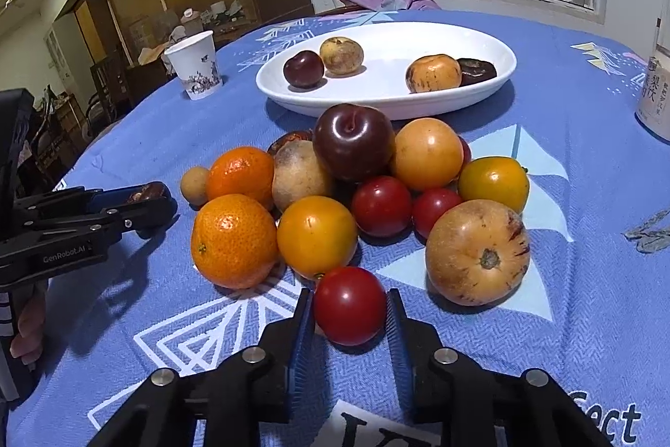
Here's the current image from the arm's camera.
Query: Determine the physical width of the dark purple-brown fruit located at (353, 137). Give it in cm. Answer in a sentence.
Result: The estimated width of the dark purple-brown fruit located at (353, 137) is 3.9 centimeters.
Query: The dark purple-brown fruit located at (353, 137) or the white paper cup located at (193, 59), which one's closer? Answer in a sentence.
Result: Between the dark purple-brown fruit located at (353, 137) and the white paper cup located at (193, 59), the nearer to the camera turns out to be the dark purple-brown fruit.
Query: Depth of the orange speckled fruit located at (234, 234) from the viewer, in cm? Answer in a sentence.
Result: The distance from the camera to the orange speckled fruit located at (234, 234) is 12.8 centimeters.
